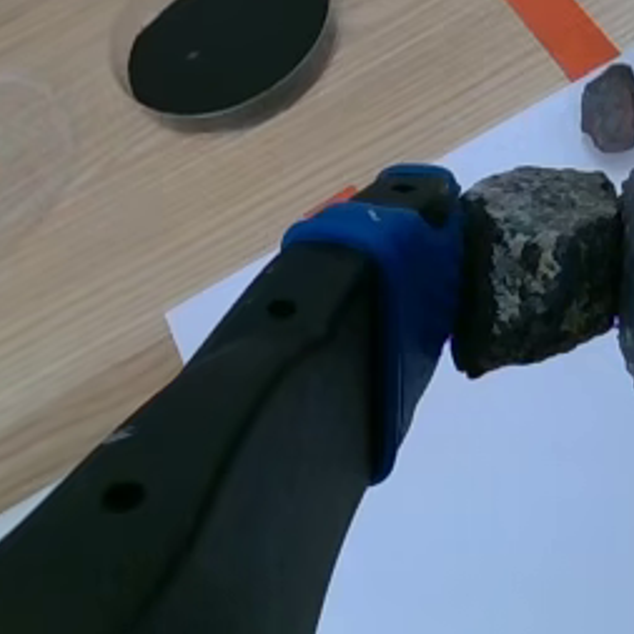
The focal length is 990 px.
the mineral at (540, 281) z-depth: 14 cm
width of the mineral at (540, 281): 2 cm
